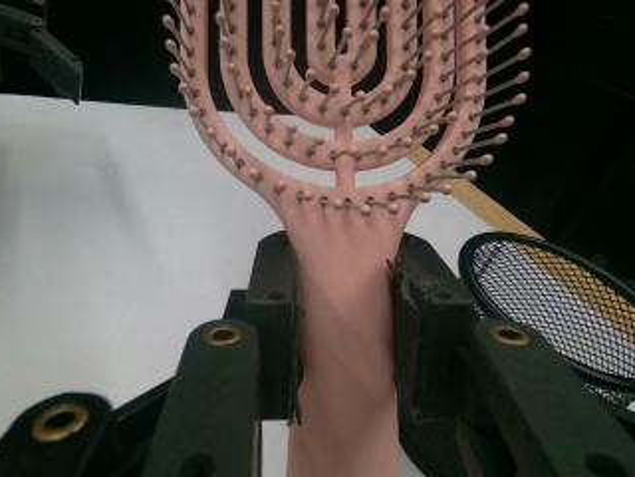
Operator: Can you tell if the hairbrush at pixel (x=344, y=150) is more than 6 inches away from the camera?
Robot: Nope
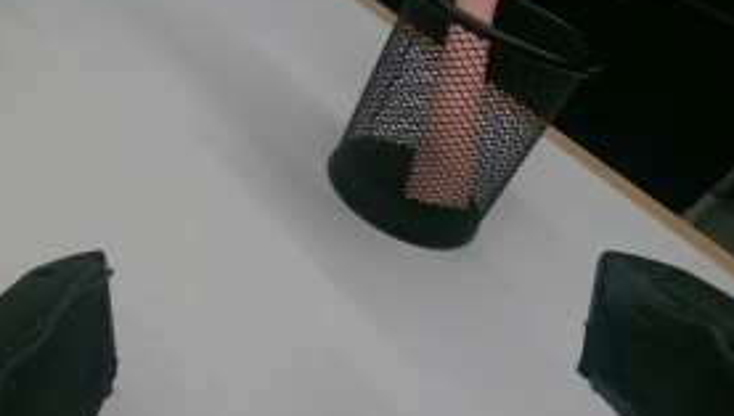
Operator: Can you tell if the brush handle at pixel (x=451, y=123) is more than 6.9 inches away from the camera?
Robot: Yep
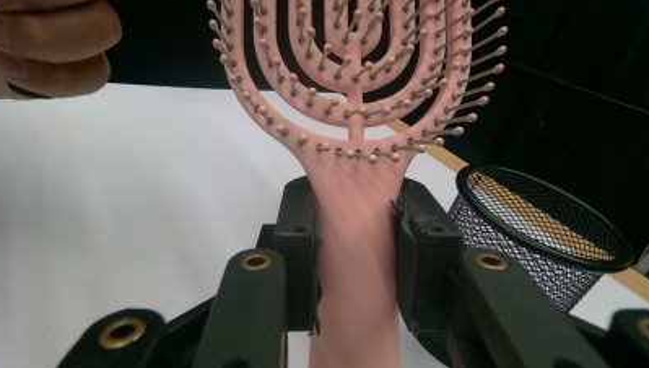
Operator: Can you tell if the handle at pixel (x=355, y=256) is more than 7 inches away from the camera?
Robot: Nope
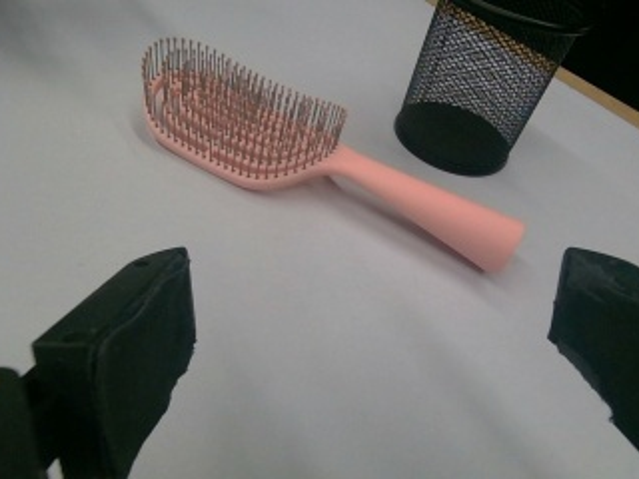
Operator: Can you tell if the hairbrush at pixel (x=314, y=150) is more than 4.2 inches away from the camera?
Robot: Yep
